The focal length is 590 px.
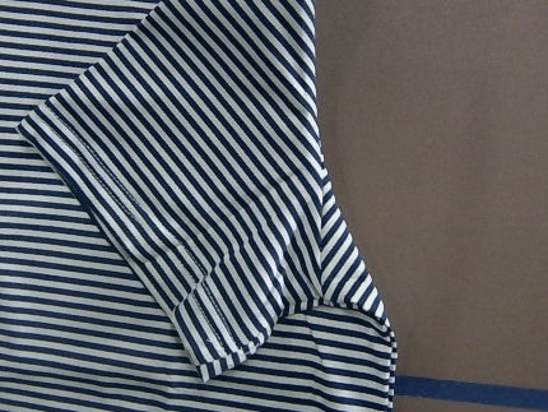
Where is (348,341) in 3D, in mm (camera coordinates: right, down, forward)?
(36, 65, 286)

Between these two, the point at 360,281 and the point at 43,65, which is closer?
the point at 360,281

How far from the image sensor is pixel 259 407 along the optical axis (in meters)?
0.290

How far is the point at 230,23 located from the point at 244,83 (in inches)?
1.19

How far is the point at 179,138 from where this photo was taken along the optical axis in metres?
0.296

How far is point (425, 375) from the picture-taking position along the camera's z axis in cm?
28.8

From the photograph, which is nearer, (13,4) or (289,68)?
(289,68)

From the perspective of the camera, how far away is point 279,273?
286mm

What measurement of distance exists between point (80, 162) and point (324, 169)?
0.406 feet

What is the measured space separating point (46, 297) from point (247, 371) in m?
0.110

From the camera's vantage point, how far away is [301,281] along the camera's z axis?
28.9 cm

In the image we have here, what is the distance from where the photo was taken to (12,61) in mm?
303

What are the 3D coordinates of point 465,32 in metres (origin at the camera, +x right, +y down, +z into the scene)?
(0.093, -0.084, 0.289)

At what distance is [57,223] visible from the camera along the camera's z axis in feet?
0.987

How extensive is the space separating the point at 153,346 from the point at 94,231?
6.5 centimetres

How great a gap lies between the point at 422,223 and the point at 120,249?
15.1cm

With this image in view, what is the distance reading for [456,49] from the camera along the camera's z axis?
0.289 metres

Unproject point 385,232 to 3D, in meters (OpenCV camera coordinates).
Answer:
(0.055, 0.013, 0.292)

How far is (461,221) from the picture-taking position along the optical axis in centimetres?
28.8
